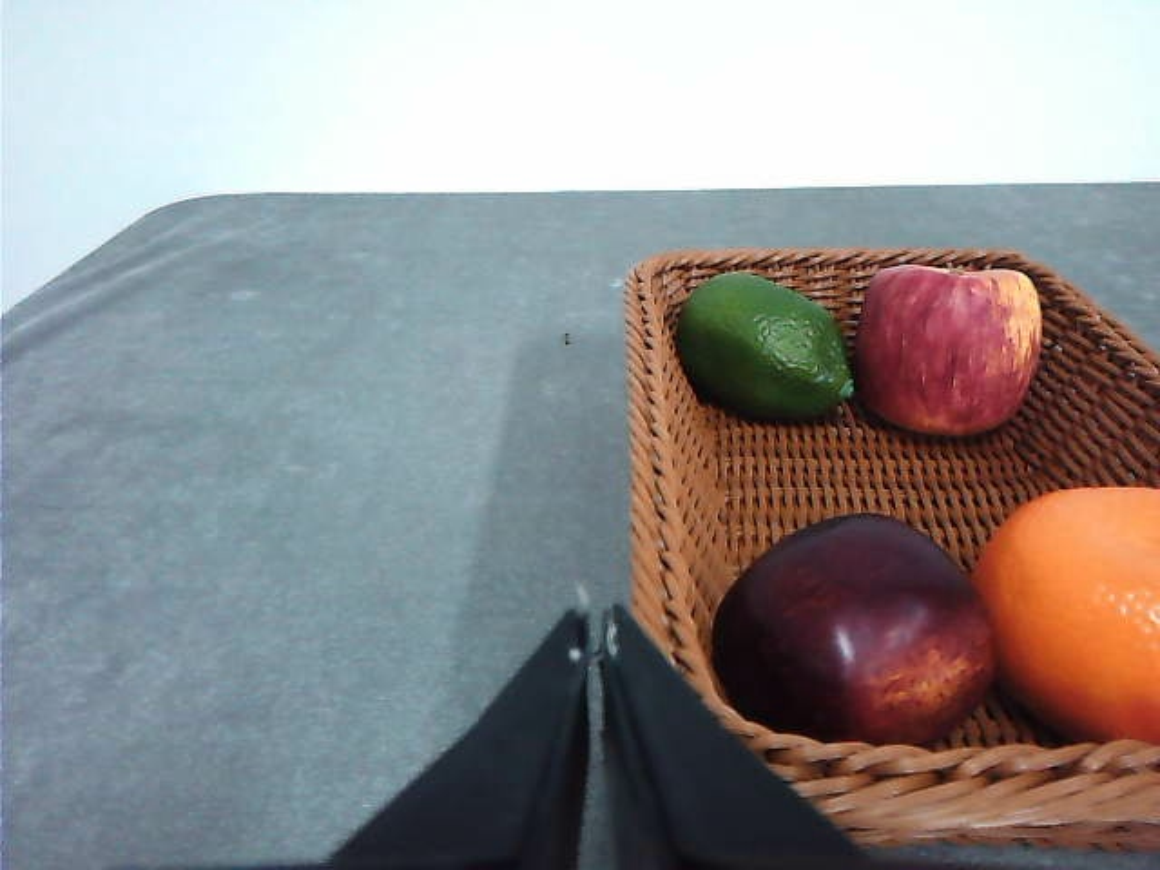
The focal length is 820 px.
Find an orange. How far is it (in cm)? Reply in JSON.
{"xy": [1079, 611], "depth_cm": 20.1}
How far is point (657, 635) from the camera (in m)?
0.192
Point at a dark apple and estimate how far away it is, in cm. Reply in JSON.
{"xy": [852, 628], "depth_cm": 19.3}
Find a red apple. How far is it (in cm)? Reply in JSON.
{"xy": [947, 347], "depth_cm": 31.8}
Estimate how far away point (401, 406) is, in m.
0.409
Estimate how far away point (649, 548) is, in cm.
22.0
